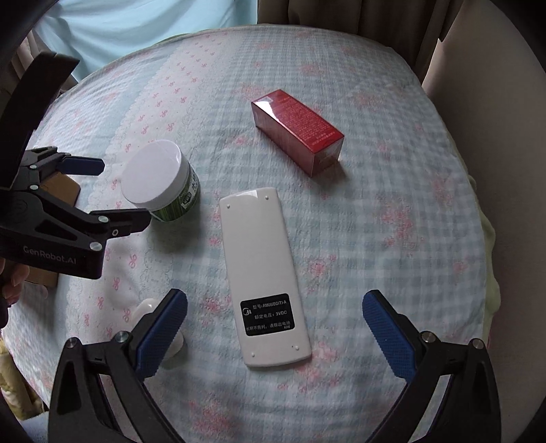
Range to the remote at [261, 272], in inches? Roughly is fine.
Close to 7 inches.

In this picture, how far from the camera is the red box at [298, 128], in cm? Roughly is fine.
Close to 18 centimetres.

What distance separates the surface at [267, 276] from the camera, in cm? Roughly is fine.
The camera is 17 centimetres from the surface at [267, 276].

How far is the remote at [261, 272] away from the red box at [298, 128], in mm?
138 millimetres

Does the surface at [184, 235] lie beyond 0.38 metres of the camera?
No.

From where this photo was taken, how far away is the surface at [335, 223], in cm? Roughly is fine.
Roughly 20 centimetres from the viewpoint.

